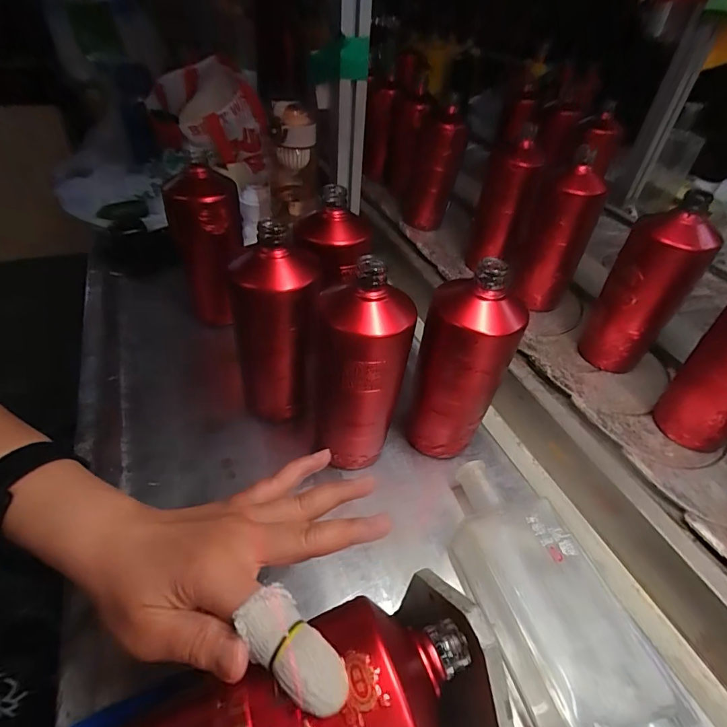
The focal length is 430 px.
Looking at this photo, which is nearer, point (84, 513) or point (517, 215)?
point (84, 513)

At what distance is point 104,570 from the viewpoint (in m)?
0.229

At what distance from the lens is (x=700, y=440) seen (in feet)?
1.490

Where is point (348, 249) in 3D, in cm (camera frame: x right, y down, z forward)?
(-1.5, -11.6, 43.5)

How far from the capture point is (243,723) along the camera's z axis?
0.187 m

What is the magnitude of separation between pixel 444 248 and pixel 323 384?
17.61 inches

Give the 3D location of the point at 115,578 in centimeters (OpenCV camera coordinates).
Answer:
(-13.1, 11.3, 22.5)

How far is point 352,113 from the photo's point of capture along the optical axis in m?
0.718

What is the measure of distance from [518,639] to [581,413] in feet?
0.882

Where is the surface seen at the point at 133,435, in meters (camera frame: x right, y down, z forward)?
(-0.242, 0.075, 0.449)

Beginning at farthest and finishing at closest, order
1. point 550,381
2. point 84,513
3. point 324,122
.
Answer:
point 324,122
point 550,381
point 84,513

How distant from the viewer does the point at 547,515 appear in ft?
1.205

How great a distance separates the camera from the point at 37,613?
1.331ft

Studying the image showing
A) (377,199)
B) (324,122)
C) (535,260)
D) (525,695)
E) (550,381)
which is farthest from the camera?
(377,199)

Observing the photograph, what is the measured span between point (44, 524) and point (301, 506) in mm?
148

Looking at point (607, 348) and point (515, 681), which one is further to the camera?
point (607, 348)

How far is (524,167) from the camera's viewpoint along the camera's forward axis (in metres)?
0.617

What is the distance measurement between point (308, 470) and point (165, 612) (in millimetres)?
113

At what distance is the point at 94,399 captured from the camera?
47.3 cm

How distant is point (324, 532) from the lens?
241mm

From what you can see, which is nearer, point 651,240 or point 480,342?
point 480,342

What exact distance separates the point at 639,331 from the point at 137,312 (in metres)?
0.658

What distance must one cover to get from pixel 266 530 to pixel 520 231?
1.922 feet
